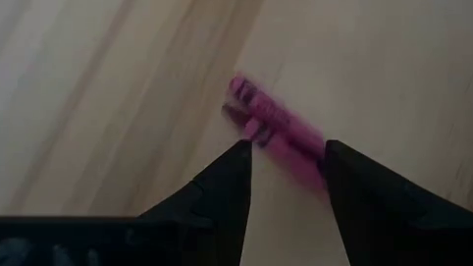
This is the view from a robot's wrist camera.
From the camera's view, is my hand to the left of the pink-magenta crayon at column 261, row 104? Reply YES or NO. NO
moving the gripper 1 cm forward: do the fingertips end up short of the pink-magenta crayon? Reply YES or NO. YES
